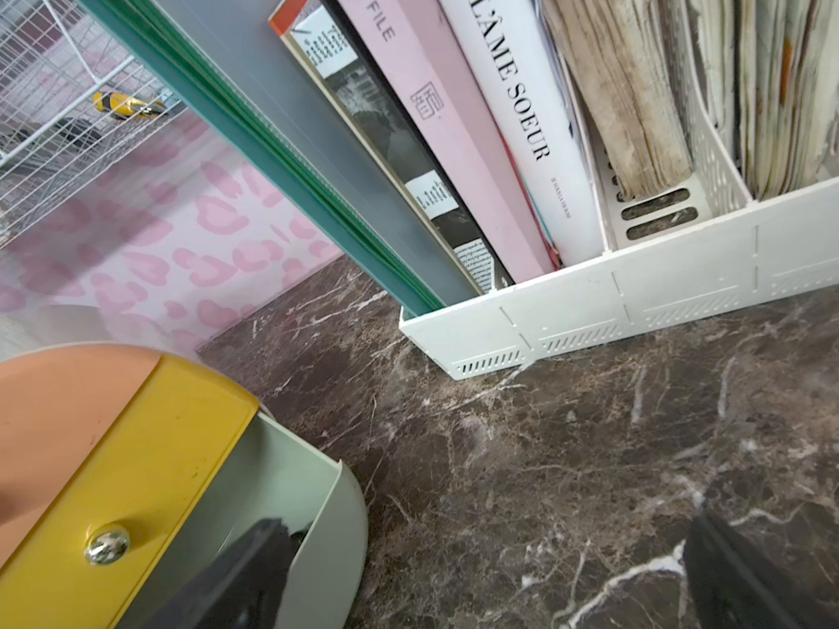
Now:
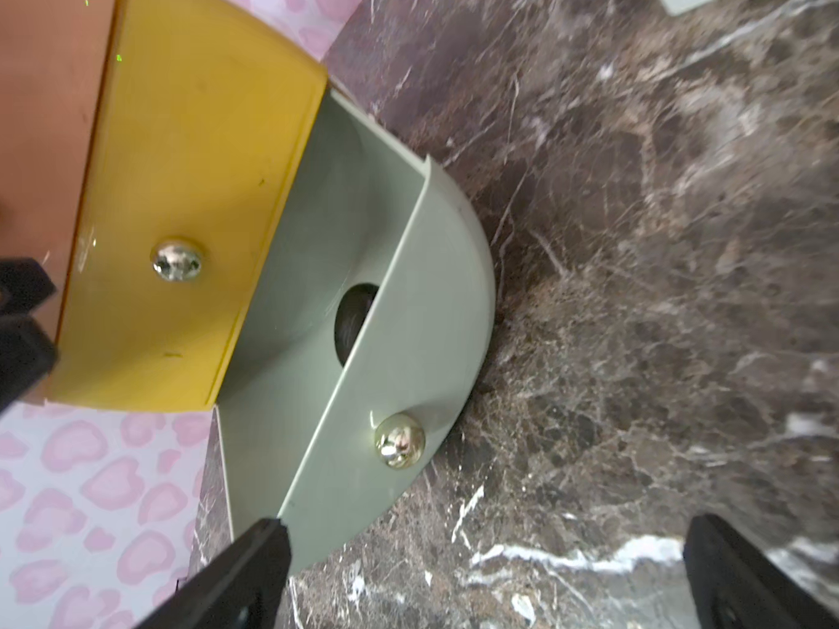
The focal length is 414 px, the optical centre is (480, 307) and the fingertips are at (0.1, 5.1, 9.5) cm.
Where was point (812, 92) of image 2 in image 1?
[510, 422]
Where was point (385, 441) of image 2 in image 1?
out of view
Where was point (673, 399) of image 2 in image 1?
[474, 586]
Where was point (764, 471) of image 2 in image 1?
[517, 613]
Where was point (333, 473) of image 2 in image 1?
out of view
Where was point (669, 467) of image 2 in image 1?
out of view
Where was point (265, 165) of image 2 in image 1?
[201, 463]
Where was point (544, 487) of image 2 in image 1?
out of view
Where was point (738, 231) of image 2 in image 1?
[492, 486]
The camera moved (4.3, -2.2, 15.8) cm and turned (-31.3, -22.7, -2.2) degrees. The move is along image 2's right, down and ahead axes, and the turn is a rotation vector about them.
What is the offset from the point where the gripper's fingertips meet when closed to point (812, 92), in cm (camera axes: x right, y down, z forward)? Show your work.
In image 1: (510, 422)
Lens distortion: small
With the camera's turn undone = (510, 422) rotated by (31.3, 22.7, 2.2) degrees = (693, 191)
Parallax in x = 693 - 812 = -119 px
Pixels from centre = 693 - 480 = 213 px
Depth = (focal length * move right - pixels from centre * move ahead) / parallax = (414 * 4.3 - 213 * 15.8) / (-119) = (1780.2 - 3365.4) / (-119) = -1585.2 / (-119) = 13.3 cm
Right of the camera ~ 10.7 cm
Down from the camera ~ -6.5 cm
Offset = (right, down, depth) - fingertips = (10.7, -6.5, 13.3) - (0.1, 5.1, 9.5) = (10.6, -11.6, 3.8) cm
Would the fingertips close on that exact spot? no
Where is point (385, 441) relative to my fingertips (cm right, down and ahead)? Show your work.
In image 1: out of view, so can't triangulate
Depth ~ 18.1 cm
Right of the camera ~ -4.2 cm
Down from the camera ~ 5.5 cm
Offset = (right, down, depth) - fingertips = (-4.2, 5.5, 18.1) - (0.1, 5.1, 9.5) = (-4.3, 0.4, 8.6) cm
Would the fingertips close on that exact spot? no
